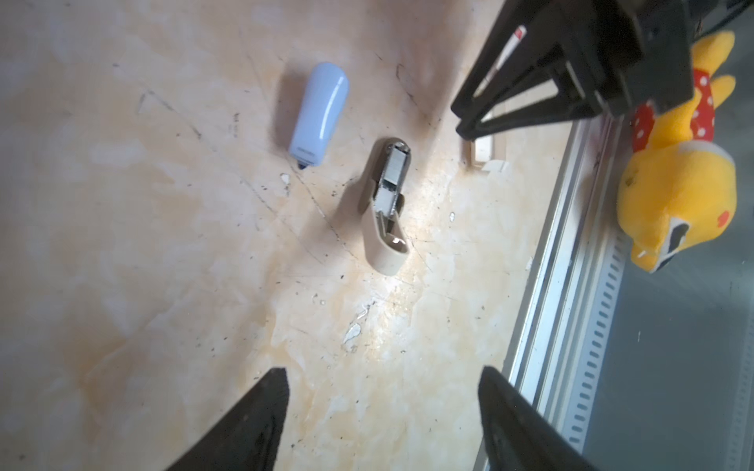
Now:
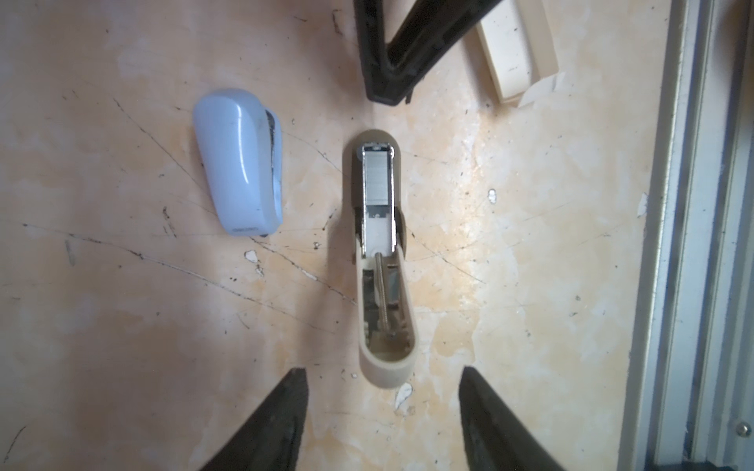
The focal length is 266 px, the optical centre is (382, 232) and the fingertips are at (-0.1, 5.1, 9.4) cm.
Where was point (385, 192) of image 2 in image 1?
[397, 177]
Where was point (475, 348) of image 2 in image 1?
[412, 316]
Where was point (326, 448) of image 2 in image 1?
[276, 358]
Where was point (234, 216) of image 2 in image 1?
[306, 138]
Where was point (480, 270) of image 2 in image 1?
[431, 261]
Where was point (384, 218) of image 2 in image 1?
[391, 192]
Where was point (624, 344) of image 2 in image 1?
[502, 353]
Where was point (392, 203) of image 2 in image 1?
[398, 186]
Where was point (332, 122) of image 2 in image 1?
[374, 122]
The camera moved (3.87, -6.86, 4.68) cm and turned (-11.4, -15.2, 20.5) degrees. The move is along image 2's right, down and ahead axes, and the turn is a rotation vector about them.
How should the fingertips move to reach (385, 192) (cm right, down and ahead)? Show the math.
In image 1: (397, 177)
Lens distortion: small
Without the rotation = (397, 177) rotated by (11.4, 15.2, -20.5) degrees = (439, 100)
Shift in y = 100 − 192 = -92 px
Pixels from centre = 100 − 232 = -132 px
Depth = (focal length × move down − pixels from centre × move ahead) / shift = (266 × (-6.86) − (-132) × 4.68) / (-92) = (-1824.76 − (-617.76)) / (-92) = -1207 / (-92) = 13.1 cm
Right of the camera ≈ 0.1 cm
Down from the camera ≈ -1.8 cm
From the fingertips = (right, down, depth) − fingertips = (0.1, -1.8, 13.1) − (-0.1, 5.1, 9.4) = (0.2, -6.9, 3.7) cm
Between the fingers? no
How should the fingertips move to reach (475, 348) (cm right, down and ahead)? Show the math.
In image 1: (412, 316)
Lens distortion: small
Without the rotation = (412, 316) rotated by (11.4, 15.2, -20.5) degrees = (504, 237)
Shift in y = 237 − 348 = -111 px
Pixels from centre = 237 − 232 = 5 px
Depth = (focal length × move down − pixels from centre × move ahead) / shift = (266 × (-6.86) − 5 × 4.68) / (-111) = (-1824.76 − 23.4) / (-111) = -1848.16 / (-111) = 16.7 cm
Right of the camera ≈ 5.8 cm
Down from the camera ≈ 6.8 cm
From the fingertips = (right, down, depth) − fingertips = (5.8, 6.8, 16.7) − (-0.1, 5.1, 9.4) = (5.9, 1.7, 7.3) cm
Between the fingers? no
